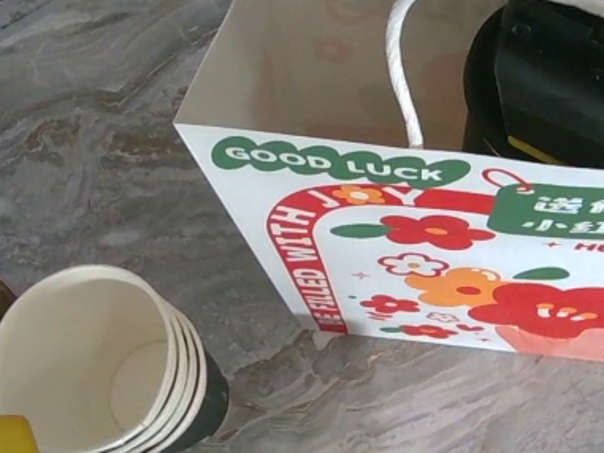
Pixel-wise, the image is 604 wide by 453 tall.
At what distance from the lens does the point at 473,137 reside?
0.243 m

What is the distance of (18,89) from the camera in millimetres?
568

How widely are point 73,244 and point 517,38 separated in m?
0.413

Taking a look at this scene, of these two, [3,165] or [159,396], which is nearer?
[159,396]

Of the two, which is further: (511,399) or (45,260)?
(45,260)

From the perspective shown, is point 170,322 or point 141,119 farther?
point 141,119

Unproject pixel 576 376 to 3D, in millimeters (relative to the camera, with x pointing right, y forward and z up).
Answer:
(180, 401, -98)

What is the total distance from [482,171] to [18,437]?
15.7 cm

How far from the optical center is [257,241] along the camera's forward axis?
0.972 ft

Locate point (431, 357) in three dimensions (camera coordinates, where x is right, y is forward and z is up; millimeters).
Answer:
(88, 420, -89)

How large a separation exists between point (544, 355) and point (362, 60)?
228 millimetres

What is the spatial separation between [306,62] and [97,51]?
0.321 meters

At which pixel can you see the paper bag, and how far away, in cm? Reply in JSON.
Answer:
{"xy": [454, 244], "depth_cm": 26.2}

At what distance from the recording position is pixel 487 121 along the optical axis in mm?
231

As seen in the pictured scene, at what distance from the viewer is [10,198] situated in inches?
20.57

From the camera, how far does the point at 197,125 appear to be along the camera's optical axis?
0.681 feet

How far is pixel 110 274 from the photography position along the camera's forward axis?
0.307m

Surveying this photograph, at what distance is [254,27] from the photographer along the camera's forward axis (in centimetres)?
26.2
